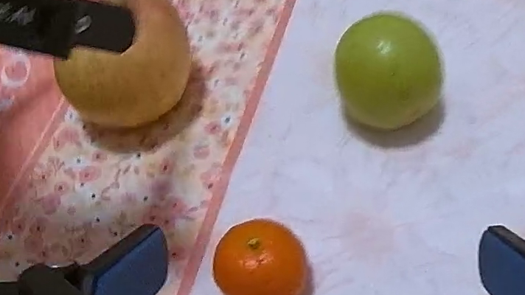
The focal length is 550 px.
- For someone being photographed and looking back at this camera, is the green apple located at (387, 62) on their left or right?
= left
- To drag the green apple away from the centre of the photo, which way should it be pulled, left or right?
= right
